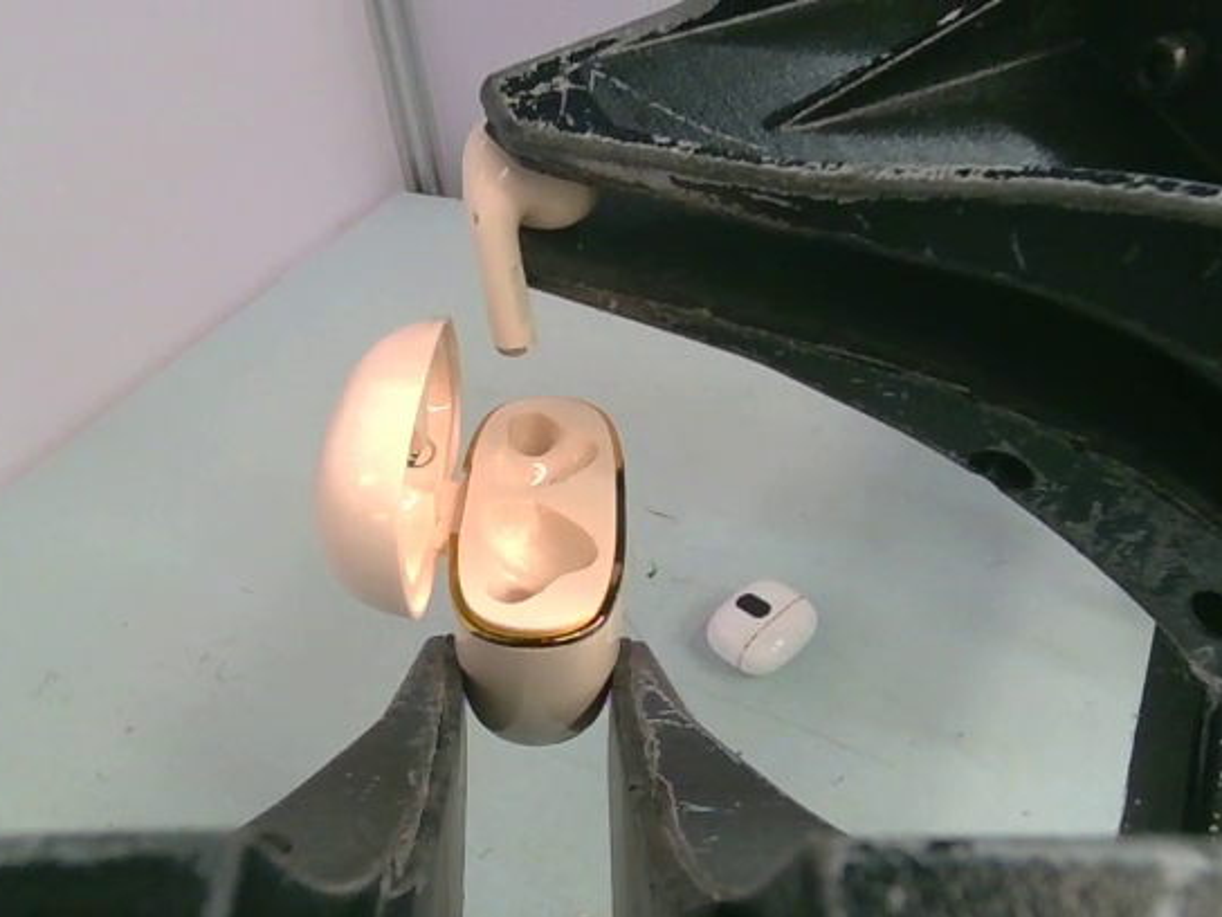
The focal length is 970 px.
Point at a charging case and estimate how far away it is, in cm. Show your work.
Location: (522, 511)
Edge pixels: (326, 438), (619, 614)
Span in pixels = √((619 − 326)² + (614 − 438)²) = 342 px
True span ≈ 4.2 cm
Distance from the camera = focal length × true span ÷ span in pixels = 970 × 4.2 ÷ 342 = 11.9 cm
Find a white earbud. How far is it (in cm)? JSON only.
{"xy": [508, 196], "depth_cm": 12.5}
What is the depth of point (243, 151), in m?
0.783
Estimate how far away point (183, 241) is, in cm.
76.0
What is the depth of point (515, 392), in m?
0.690
